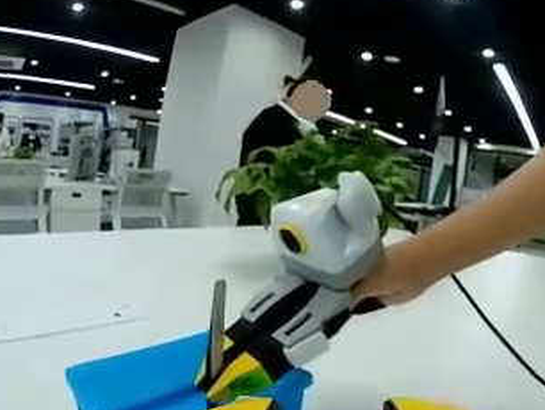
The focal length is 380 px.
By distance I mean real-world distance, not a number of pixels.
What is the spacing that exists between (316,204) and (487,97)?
5.49 metres

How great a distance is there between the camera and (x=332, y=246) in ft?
0.86

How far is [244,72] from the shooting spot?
11.456 feet

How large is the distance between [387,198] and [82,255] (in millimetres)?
648

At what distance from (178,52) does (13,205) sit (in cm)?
257.0

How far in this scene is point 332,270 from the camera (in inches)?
10.45

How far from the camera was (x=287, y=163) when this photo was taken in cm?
76.0

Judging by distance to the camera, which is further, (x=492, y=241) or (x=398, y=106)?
(x=398, y=106)

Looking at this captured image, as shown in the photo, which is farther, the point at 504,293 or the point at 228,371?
the point at 504,293

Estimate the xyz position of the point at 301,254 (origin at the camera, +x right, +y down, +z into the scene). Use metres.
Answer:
(0.022, 0.037, 0.281)

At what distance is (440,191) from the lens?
2014 millimetres

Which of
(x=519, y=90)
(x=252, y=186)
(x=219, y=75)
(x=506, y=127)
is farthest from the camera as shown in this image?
(x=506, y=127)

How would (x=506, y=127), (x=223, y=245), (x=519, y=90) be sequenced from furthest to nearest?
(x=506, y=127), (x=519, y=90), (x=223, y=245)

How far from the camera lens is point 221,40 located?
3.35 metres

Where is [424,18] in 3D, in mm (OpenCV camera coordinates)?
(1526, -2008, 3398)

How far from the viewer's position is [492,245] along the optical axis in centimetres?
27.3

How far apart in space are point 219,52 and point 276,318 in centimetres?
345.6

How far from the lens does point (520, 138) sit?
15.889 feet

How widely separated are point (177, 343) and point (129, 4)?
4.38m

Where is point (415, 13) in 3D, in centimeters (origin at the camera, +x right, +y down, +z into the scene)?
(140.5, -202.6, 334.4)

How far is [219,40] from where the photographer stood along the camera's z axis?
11.059ft

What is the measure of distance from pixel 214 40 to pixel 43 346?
3564 mm

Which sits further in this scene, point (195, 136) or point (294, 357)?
point (195, 136)
